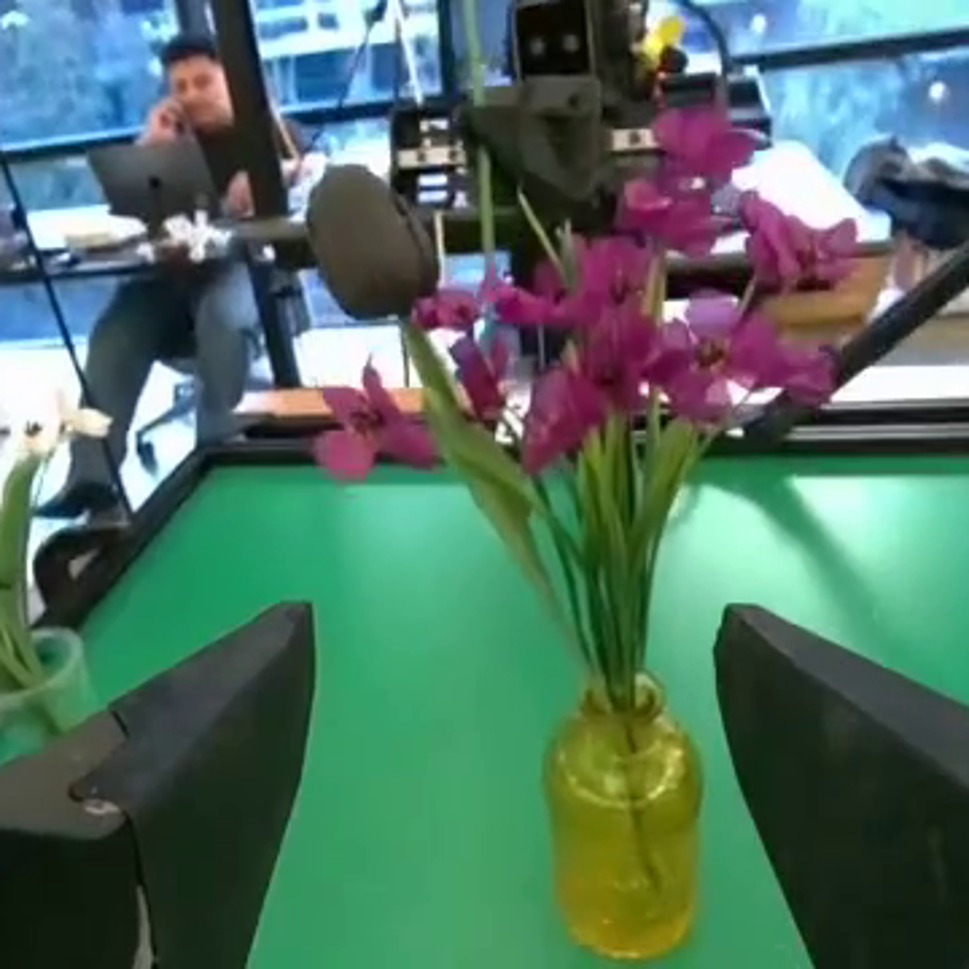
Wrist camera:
**Question:** Is the gripper positioned right of where the yellow vase is? (yes/no)
**Answer:** No.

**Question:** Which vertical image direction should the gripper follow to keep its distance from the yellow vase?
**Answer:** Up.

